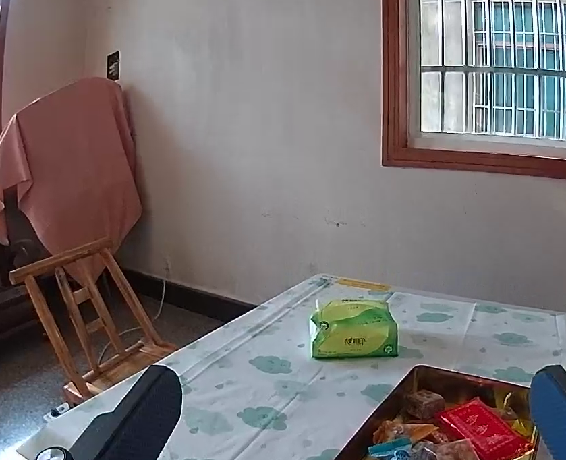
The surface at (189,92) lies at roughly 208.3 centimetres from the camera.
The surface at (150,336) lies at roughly 130.3 centimetres from the camera.
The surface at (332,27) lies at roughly 156.3 centimetres from the camera.
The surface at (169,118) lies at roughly 219.7 centimetres from the camera.
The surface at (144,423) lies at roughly 9.0 centimetres from the camera.
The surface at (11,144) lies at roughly 178.7 centimetres from the camera.
